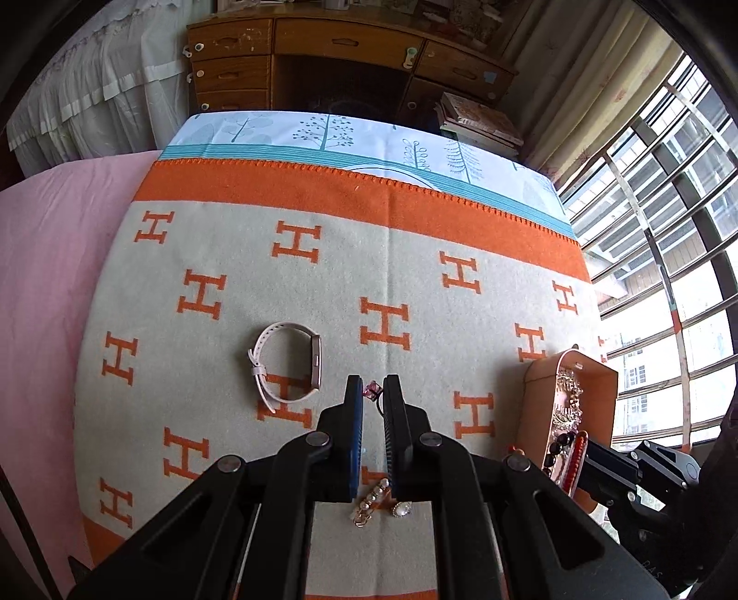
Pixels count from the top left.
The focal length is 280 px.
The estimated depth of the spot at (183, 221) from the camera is 0.251 m.
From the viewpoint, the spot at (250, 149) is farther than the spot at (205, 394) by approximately 0.100 m.
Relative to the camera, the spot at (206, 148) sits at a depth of 0.294 m.
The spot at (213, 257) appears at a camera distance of 0.245 m.
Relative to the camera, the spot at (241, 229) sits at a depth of 0.261 m.
